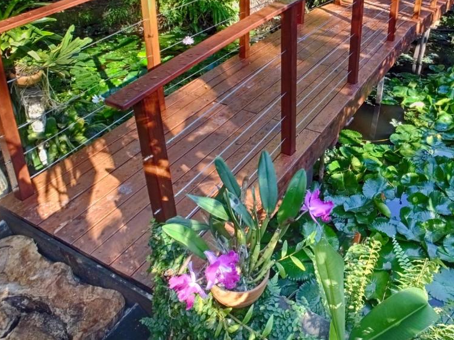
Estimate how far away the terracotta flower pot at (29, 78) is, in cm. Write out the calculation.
Edge pixels: (15, 82), (43, 76)
Real size ≈ 18.1 cm
Size in the image = sqrt((43 - 15)^2 + (82 - 76)^2) = 29 px
Focal length ≈ 440 px
Distance from the camera = focal length * real size / size in the image = 440 * 18.1 / 29 = 274.6 cm
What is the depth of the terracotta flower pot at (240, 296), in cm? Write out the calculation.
Edge pixels: (210, 292), (269, 277)
Real size ≈ 19.7 cm
Size in the image = sqrt((269 - 210)^2 + (292 - 277)^2) = 61 px
Distance from the camera = focal length * real size / size in the image = 440 * 19.7 / 61 = 142.1 cm
